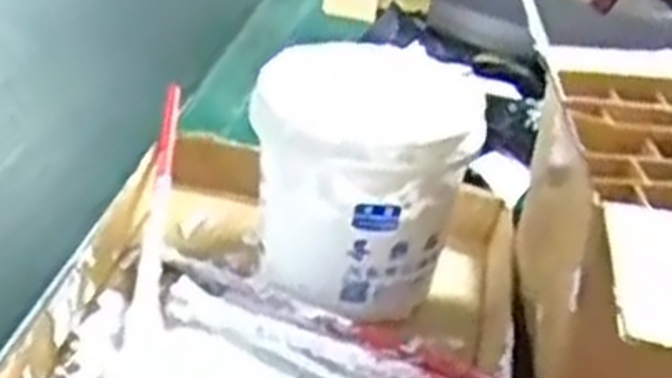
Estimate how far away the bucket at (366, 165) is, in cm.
64.4
